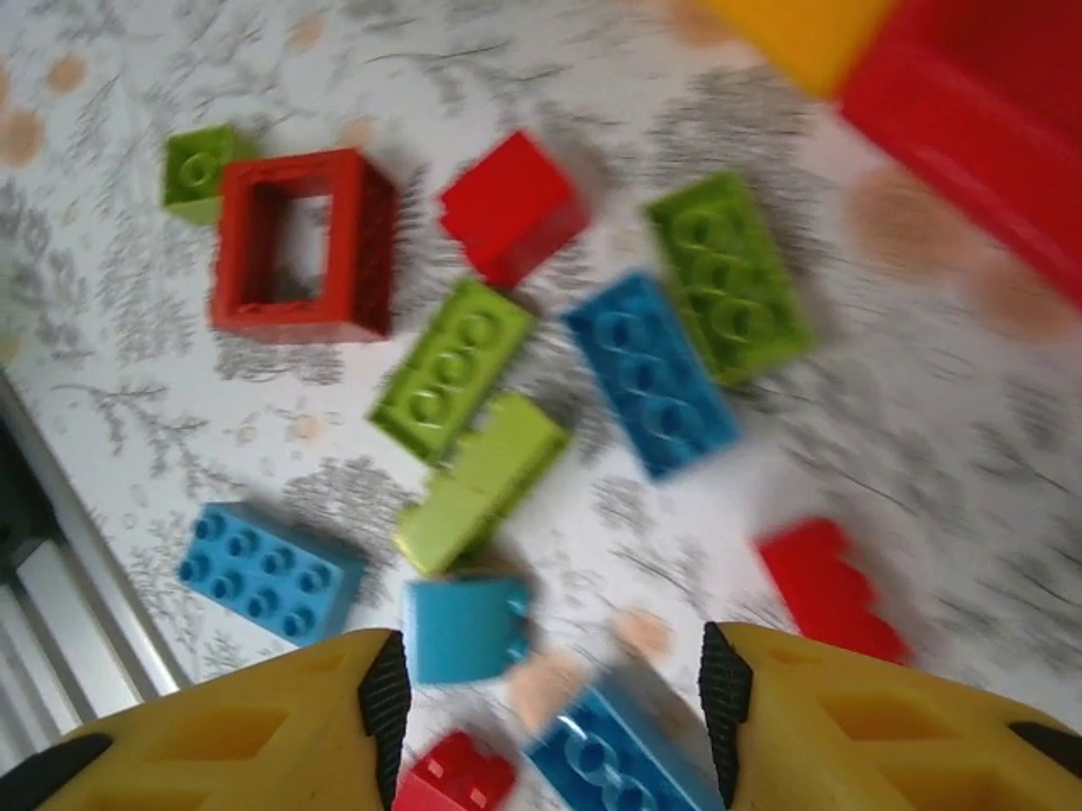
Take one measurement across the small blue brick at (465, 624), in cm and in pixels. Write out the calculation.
True span ≈ 3.3 cm
Edge pixels: (463, 578), (468, 682)
Span in the image = √((468 - 463)² + (682 - 578)²) = 104 px
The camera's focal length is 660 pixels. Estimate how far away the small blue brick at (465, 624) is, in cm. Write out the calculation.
Depth = focal length × true span / span in the image = 660 × 3.3 / 104 = 20.9 cm
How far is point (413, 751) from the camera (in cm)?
23.3
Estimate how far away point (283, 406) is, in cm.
26.4
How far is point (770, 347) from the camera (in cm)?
20.2
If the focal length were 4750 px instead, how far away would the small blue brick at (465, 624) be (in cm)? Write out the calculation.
Depth = focal length × true span / span in the image = 4750 × 3.3 / 104 = 150.7 cm
